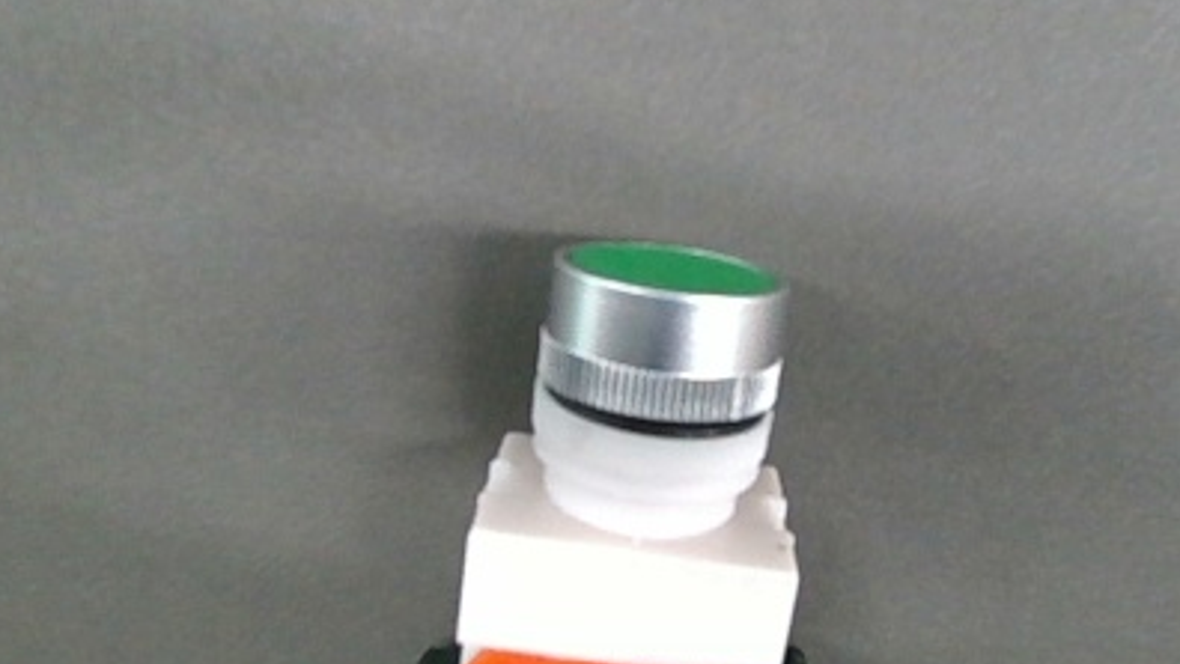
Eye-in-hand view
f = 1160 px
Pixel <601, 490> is 2.2 cm above the table.
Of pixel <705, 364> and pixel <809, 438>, pixel <705, 364> is higher.
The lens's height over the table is 14.3 cm.
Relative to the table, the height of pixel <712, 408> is 2.2 cm.
